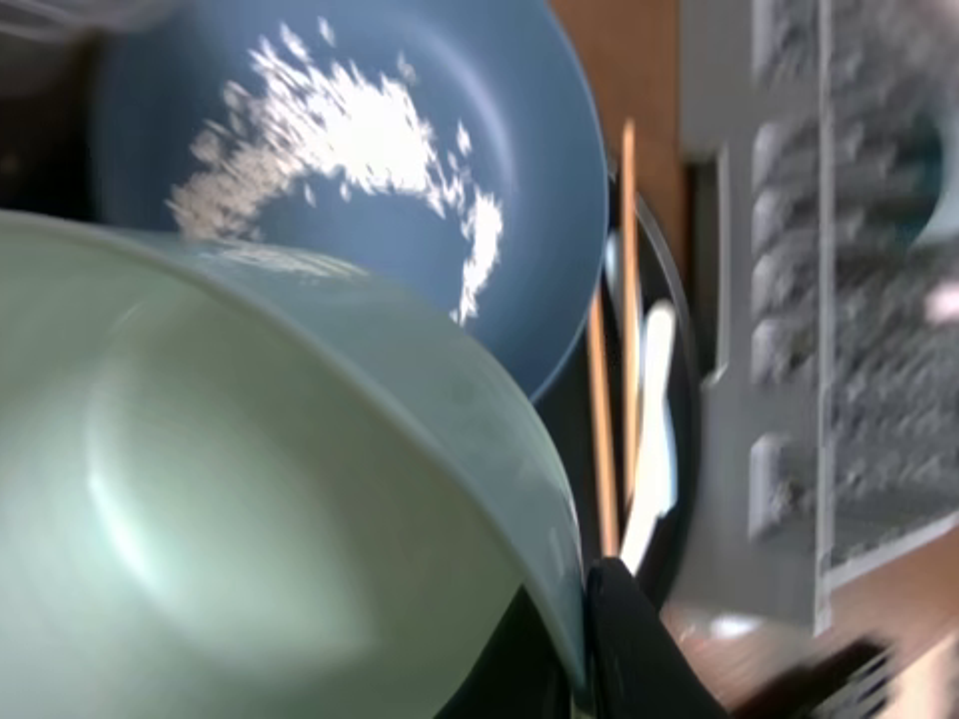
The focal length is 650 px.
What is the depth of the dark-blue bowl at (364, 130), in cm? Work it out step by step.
Physical span ≈ 18.8 cm
Edges: (140, 35), (604, 226)
Apparent span = √((604 - 140)² + (226 - 35)²) = 502 px
Depth = focal length · physical span / apparent span = 650 · 18.8 / 502 = 24.3 cm
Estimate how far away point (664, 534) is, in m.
0.405
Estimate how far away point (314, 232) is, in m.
0.254
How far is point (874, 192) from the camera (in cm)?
50.2
